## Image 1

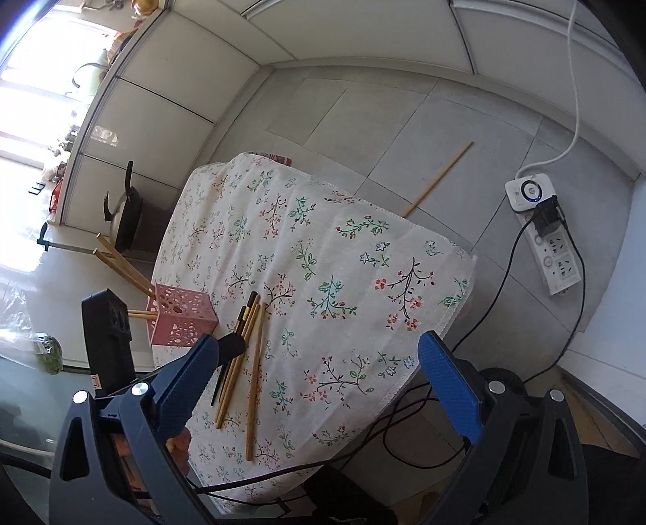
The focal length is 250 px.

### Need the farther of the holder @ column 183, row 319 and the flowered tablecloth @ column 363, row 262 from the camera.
the holder

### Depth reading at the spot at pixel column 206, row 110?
0.994 m

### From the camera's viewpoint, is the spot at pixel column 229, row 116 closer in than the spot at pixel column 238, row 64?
no

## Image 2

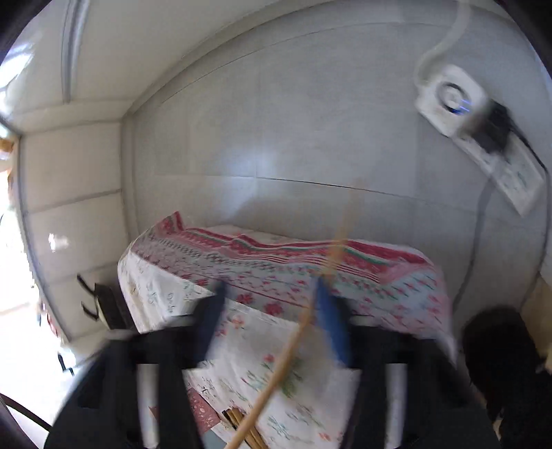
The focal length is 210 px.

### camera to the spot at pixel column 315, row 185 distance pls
0.358 m

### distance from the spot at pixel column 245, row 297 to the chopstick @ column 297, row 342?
0.063 m

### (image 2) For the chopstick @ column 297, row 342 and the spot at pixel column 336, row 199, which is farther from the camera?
the spot at pixel column 336, row 199

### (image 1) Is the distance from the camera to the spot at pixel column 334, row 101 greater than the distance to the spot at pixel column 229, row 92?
no

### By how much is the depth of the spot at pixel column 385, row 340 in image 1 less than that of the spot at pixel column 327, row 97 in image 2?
0.098 m

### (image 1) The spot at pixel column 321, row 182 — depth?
0.305 m

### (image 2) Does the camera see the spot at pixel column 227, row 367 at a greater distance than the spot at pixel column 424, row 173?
no

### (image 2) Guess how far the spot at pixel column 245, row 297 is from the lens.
0.168 m

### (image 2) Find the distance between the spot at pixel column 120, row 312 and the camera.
0.798 m

